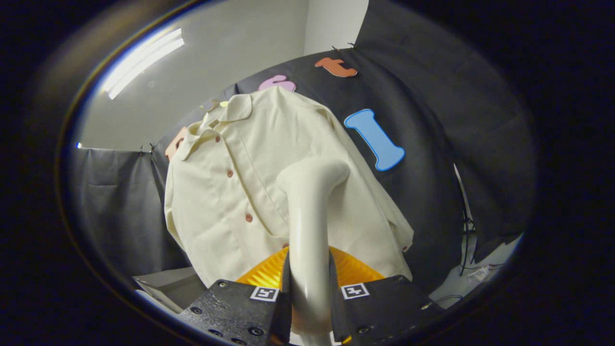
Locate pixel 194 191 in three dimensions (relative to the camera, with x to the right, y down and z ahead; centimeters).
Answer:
(-24.0, 2.8, 26.1)

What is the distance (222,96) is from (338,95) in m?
0.734

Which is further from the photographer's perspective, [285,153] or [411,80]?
[411,80]

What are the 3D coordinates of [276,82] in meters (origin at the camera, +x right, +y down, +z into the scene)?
(-0.203, -0.664, 0.755)

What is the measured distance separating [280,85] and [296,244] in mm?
941

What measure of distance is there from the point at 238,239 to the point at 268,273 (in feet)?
0.532

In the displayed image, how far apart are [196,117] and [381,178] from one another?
1.125m

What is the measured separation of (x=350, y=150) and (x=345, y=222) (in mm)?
140

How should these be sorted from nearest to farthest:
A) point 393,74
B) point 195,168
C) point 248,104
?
point 195,168 → point 248,104 → point 393,74

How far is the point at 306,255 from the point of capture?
10.8cm

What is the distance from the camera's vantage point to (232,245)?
0.219 meters

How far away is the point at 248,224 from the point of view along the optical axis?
8.88 inches

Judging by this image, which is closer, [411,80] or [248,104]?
[248,104]

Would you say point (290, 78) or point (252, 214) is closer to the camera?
point (252, 214)

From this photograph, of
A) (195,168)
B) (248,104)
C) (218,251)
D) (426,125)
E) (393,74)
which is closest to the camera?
(218,251)

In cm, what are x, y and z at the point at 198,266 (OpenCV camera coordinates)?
(-23.2, 20.7, 21.0)

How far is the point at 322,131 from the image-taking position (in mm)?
268

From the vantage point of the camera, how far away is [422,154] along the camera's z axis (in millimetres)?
560

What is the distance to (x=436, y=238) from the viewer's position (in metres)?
0.480

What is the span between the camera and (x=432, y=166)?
54.5cm

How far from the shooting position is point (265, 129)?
28.2cm

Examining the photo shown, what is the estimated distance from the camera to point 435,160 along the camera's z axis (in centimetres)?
54.8

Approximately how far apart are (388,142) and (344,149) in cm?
46.4
